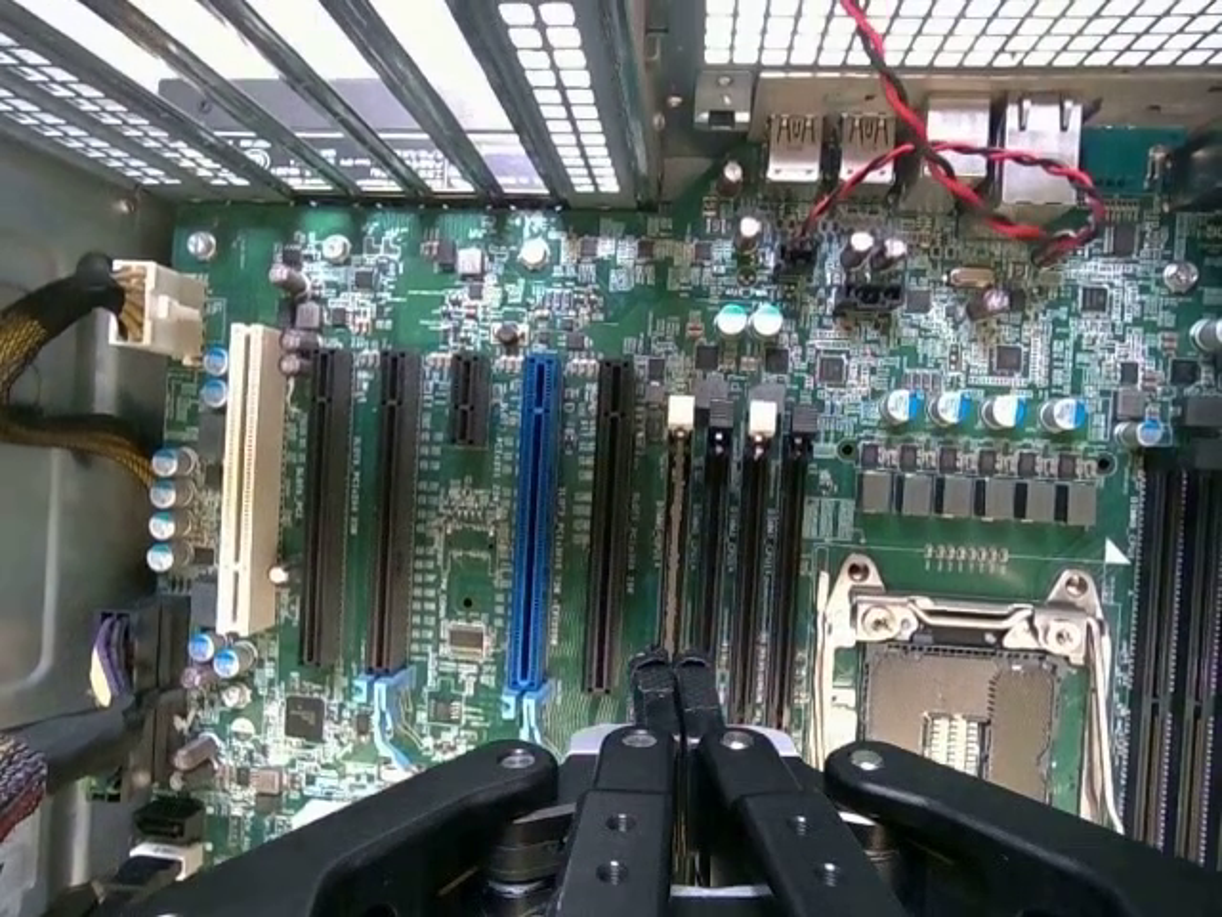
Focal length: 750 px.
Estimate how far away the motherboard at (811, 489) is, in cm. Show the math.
Real size ≈ 27.8 cm
Opposite edges: (157, 514), (1182, 475)
Size in pixels = √((1182 - 157)² + (514 - 475)²) = 1026 px
Depth = focal length × real size / size in pixels = 750 × 27.8 / 1026 = 20.3 cm
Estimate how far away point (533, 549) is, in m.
0.20
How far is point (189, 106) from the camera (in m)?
0.16
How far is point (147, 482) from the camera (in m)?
0.22
